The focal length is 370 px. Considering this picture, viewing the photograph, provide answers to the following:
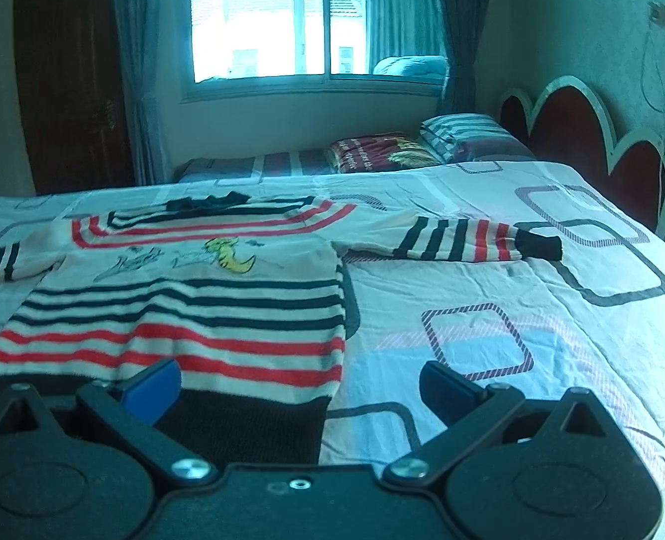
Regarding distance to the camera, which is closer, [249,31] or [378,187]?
[378,187]

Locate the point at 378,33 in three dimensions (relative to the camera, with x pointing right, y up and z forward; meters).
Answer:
(0.411, 1.969, 2.613)

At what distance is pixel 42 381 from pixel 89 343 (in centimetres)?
7.0

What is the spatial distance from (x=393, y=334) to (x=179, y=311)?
0.229m

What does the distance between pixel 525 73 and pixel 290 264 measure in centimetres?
221.8

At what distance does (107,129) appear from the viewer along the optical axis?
1863 mm

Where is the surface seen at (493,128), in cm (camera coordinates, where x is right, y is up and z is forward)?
(86.5, 75.0, 173.4)

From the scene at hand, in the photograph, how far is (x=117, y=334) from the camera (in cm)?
34.1

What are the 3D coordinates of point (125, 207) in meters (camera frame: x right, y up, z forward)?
(-0.420, 0.130, 0.662)

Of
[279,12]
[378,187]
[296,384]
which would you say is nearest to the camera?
[296,384]

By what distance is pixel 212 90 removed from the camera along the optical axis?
75.18 inches

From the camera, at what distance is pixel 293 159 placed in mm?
2014

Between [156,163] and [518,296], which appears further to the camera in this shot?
[156,163]

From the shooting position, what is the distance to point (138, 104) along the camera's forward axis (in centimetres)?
173.9

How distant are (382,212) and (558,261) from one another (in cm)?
30.8

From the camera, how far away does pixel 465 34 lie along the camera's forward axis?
1836 millimetres

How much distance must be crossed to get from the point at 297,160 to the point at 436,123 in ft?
2.698

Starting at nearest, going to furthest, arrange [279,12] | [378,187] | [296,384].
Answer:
[296,384] < [378,187] < [279,12]

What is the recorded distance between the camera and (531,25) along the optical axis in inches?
64.22

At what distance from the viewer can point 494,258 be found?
49.5 cm

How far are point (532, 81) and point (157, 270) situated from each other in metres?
2.277

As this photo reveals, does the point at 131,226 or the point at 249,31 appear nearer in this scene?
the point at 131,226

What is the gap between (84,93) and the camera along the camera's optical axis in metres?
1.717
